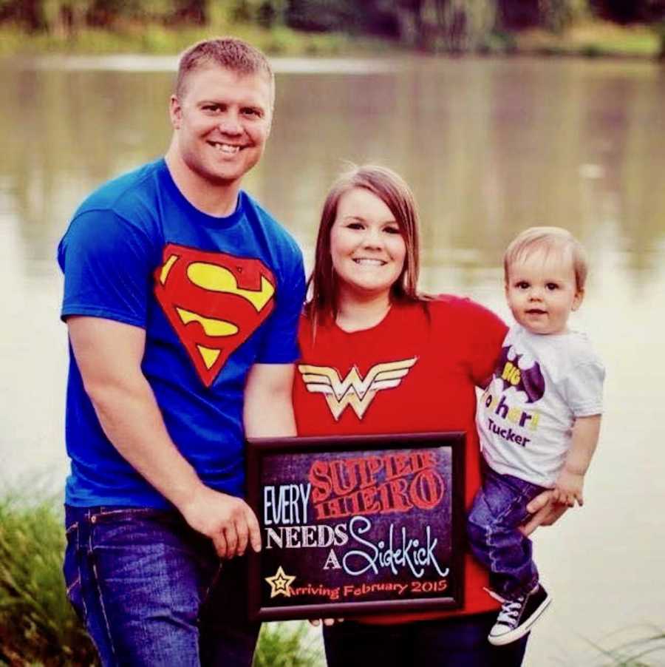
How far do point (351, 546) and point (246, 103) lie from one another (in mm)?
868

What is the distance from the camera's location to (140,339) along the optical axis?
2.46 metres

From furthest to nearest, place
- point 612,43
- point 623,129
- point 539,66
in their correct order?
1. point 612,43
2. point 539,66
3. point 623,129

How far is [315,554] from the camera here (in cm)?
267

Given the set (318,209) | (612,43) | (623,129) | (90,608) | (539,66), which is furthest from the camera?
(612,43)

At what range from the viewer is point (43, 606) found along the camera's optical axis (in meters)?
3.65

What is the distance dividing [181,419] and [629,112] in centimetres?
1893

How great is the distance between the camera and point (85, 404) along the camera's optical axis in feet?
8.46

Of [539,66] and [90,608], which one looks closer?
[90,608]

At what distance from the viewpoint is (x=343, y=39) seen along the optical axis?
158ft

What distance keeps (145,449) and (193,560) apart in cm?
26

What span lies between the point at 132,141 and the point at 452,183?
13.5 ft

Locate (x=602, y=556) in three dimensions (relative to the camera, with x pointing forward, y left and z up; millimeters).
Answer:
(4730, -922, -761)

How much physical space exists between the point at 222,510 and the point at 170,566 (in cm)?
14

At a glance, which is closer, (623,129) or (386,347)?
(386,347)

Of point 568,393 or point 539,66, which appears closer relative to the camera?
point 568,393

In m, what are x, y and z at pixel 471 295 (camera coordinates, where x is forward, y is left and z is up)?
(8.12, -0.82, 0.22)

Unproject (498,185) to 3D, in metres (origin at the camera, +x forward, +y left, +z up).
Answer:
(13.27, -1.59, 1.41)

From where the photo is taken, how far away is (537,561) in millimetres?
4758

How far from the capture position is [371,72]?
3297cm

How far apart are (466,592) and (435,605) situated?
88 millimetres

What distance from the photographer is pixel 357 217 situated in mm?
2785

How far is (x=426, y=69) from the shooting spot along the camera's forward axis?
113 feet
